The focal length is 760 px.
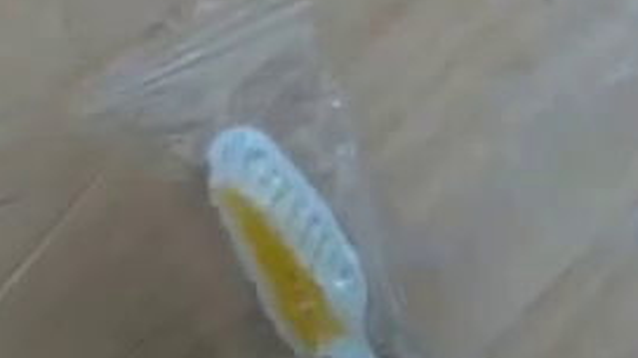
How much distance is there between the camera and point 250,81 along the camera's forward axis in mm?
97

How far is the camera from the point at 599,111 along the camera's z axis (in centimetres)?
10.9

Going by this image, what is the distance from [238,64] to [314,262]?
2.6 centimetres

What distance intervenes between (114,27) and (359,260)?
0.042m

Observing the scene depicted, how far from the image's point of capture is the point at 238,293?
9.6cm

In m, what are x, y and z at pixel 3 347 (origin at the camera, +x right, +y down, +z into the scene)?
(-0.039, 0.021, 0.089)

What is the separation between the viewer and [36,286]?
3.55 inches

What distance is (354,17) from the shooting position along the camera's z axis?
100 mm

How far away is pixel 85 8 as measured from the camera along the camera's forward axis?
0.300 ft

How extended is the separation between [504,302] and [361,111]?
0.109 ft

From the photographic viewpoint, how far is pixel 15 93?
90mm

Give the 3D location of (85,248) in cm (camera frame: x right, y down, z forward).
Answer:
(-2.9, 0.9, 9.2)

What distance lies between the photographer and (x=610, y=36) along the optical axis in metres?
0.109

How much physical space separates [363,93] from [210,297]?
3.3cm

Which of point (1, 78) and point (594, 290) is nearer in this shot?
point (1, 78)

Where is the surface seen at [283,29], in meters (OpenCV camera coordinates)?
(-0.005, -0.018, 0.098)

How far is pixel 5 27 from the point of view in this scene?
89 mm

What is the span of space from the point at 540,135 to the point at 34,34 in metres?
0.067
